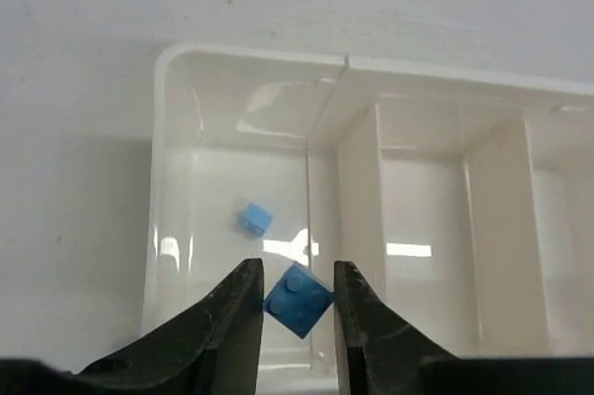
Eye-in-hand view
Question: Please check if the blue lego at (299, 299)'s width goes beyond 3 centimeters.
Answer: No.

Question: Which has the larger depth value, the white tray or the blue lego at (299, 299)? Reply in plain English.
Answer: Out of the white tray and the blue lego at (299, 299), the one further from the camera is the white tray.

